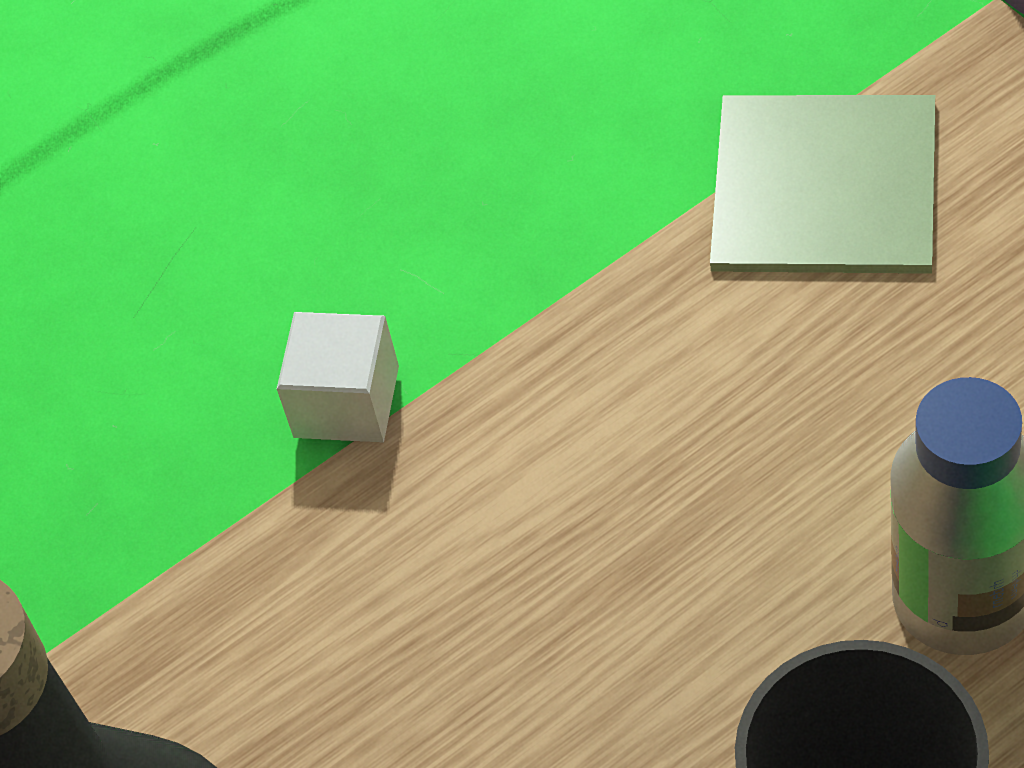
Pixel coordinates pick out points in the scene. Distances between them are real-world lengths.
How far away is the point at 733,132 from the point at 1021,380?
0.472 ft

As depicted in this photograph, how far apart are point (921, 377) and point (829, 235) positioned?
65mm

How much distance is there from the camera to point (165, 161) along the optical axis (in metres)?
0.987

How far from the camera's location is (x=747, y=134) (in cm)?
95.0

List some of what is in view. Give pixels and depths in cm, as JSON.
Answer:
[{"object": "tile", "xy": [825, 184], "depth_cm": 93.3}, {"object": "block", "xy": [338, 376], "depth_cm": 87.9}]

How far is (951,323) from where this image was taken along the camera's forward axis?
0.899m

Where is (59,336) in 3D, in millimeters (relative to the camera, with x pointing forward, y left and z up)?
(946, 161, 17)

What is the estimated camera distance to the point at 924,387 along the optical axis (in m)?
0.886

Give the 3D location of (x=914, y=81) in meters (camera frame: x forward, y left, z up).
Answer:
(0.961, -0.145, 0.109)

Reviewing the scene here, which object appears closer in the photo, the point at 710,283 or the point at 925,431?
the point at 925,431

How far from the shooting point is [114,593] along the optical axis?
2.894ft

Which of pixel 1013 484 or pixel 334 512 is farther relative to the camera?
pixel 334 512

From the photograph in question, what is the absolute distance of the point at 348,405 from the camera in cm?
88.2

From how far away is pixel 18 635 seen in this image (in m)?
0.518

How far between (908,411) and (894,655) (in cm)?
16.3

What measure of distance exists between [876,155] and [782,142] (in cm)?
3.4

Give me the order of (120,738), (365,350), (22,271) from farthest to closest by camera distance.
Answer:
(22,271) > (365,350) > (120,738)

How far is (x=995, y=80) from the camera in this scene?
3.138 feet
